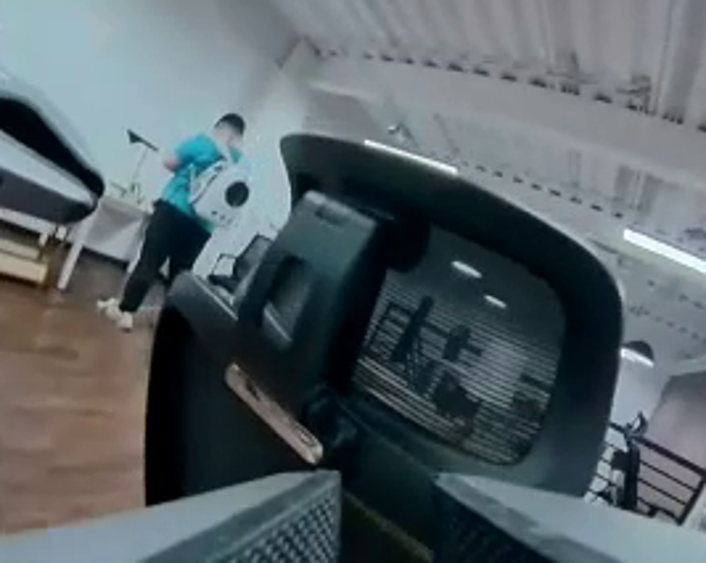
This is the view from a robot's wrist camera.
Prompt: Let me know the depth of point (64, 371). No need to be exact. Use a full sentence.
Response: The estimated depth of point (64, 371) from the camera is 1.8 metres.

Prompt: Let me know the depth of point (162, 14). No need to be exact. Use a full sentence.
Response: The estimated depth of point (162, 14) from the camera is 2.9 metres.

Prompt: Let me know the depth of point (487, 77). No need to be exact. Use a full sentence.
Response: The estimated depth of point (487, 77) from the camera is 2.8 metres.

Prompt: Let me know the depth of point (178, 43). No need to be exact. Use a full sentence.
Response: The estimated depth of point (178, 43) from the camera is 3.1 metres.

